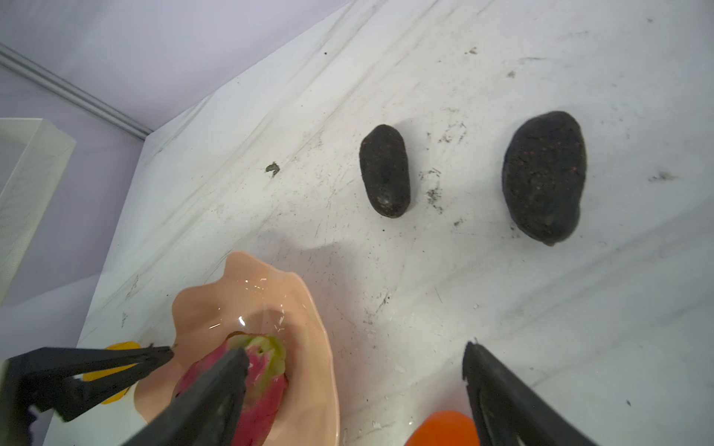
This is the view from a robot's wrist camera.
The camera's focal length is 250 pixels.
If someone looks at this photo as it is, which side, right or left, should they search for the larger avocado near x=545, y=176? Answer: Right.
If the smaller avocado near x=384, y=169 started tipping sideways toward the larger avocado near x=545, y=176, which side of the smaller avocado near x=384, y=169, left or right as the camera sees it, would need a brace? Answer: Right.
